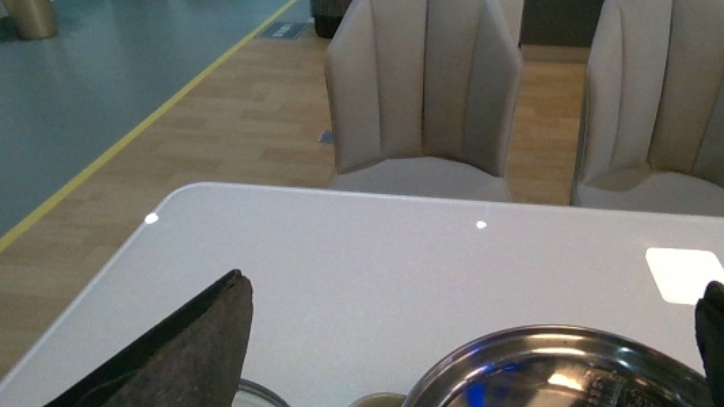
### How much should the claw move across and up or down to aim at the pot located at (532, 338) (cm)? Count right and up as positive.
[6.9, -21.7]

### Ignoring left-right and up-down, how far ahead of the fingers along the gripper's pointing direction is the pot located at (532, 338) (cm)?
19.6

